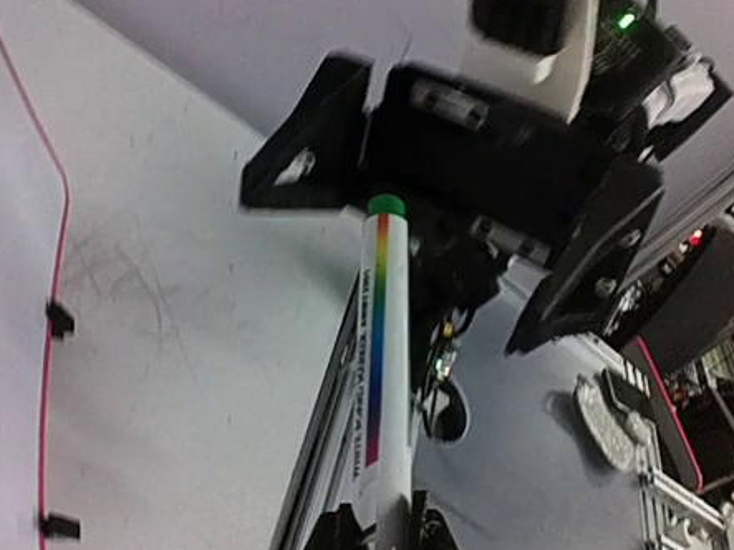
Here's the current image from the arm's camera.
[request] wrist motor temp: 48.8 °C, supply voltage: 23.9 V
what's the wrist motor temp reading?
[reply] The wrist motor temp is 48.8 °C.
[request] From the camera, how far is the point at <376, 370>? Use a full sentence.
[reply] The estimated depth of the point at <376, 370> from the camera is 10.0 cm.
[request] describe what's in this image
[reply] A white tube with a green end is held in front of black robot hardware over a pale work surface, with a pink cord on the left and assorted equipment on the right.
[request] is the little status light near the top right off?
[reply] No, it's lit.
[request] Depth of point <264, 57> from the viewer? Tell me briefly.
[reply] In camera coordinates, point <264, 57> has a depth of 66.7 cm.
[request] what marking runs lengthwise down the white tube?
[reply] A rainbow-coloured stripe runs along it, with dark lettering beside it.
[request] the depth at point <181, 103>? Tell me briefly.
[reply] Point <181, 103> appears at a camera distance of 64.3 cm.
